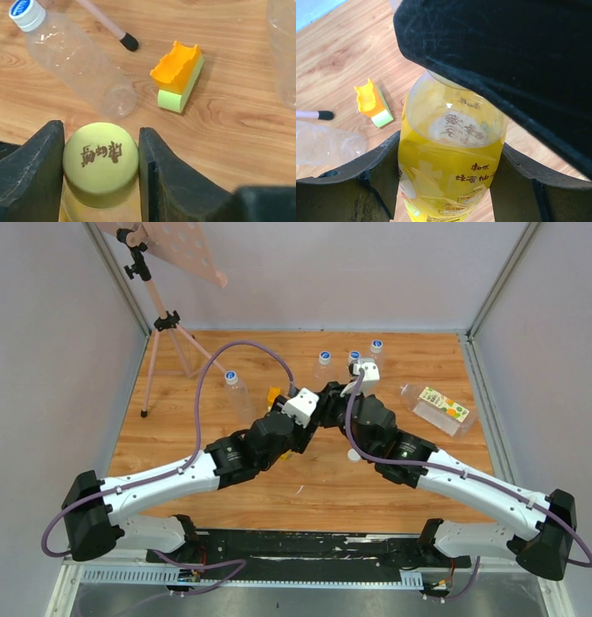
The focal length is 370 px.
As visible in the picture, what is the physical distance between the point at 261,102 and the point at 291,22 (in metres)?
0.163

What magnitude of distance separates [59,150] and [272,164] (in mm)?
329

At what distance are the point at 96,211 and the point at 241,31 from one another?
413 mm

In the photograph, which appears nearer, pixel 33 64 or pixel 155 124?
pixel 155 124

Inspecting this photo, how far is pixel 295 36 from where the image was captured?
30.8 cm

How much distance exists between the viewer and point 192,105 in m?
0.478

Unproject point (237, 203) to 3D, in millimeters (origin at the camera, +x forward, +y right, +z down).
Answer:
(39, 9, 9)

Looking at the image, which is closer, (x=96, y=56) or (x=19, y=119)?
(x=96, y=56)

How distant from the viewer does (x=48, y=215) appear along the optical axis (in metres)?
0.117

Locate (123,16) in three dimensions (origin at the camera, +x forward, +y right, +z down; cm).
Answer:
(58.9, -4.1, -15.2)

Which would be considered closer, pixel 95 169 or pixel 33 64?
pixel 95 169

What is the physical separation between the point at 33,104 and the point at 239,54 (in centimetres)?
31.8

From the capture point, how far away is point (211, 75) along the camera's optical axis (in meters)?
0.488

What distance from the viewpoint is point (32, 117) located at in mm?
562

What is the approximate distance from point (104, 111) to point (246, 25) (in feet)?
0.729

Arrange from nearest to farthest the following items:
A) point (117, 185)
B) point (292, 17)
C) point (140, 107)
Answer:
point (117, 185) < point (292, 17) < point (140, 107)

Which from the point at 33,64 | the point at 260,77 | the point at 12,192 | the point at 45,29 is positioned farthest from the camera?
the point at 33,64

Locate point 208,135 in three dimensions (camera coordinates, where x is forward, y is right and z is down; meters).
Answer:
(0.454, 0.071, 0.028)

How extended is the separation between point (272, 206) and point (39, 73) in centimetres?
60.0

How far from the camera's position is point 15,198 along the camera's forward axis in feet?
0.263

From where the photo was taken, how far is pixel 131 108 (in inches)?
19.79

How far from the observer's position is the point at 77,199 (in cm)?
13.8

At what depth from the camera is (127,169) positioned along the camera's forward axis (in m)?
0.132
